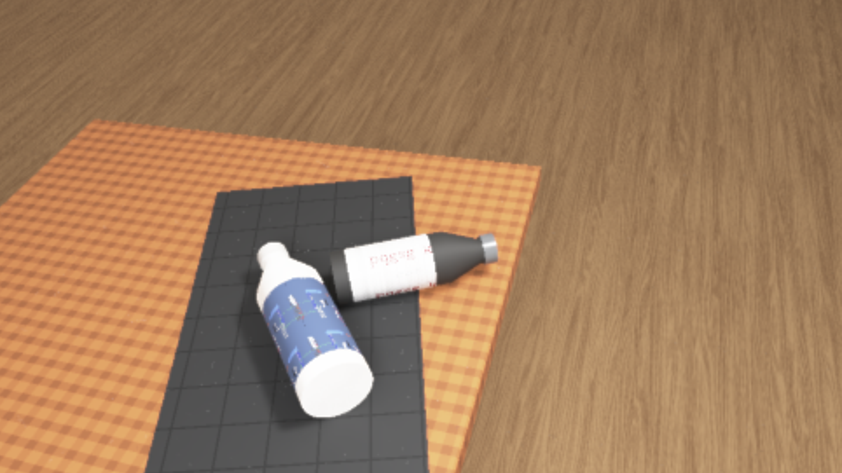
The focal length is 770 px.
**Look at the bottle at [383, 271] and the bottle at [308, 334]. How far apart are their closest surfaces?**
0.8 cm

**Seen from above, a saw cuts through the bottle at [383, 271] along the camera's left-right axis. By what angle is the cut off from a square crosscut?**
82°

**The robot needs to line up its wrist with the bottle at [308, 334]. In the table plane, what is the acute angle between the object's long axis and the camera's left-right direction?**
65°

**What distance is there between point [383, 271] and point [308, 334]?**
11.1 cm

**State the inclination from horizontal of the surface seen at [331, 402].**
90°

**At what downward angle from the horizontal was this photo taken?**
41°

